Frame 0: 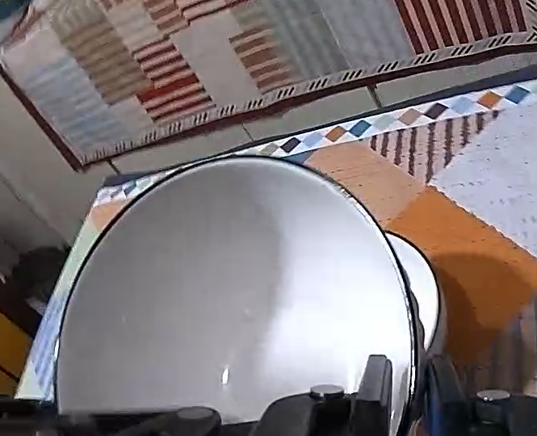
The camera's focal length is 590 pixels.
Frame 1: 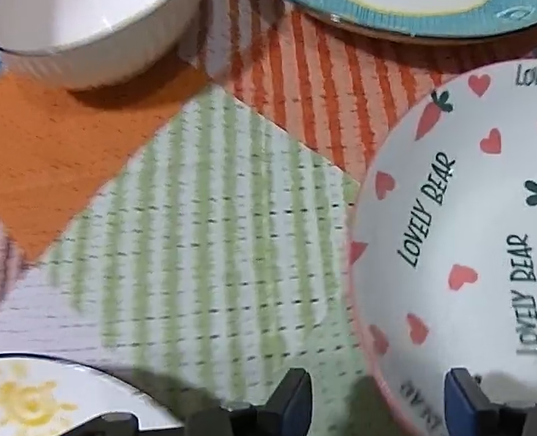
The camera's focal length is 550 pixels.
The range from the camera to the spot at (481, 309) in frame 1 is 194 mm.
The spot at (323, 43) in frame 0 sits 1259 mm from the camera.
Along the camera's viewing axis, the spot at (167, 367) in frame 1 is 204 mm out.
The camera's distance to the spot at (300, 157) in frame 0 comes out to 515 mm.
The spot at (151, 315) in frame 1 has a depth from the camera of 215 mm.
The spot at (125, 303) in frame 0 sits 180 mm from the camera.
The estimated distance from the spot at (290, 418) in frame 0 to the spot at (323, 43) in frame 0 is 1244 mm.
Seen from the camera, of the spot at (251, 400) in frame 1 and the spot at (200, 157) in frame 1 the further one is the spot at (200, 157) in frame 1.
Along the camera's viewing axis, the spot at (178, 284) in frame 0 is 183 mm out.
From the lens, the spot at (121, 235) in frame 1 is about 233 mm away.
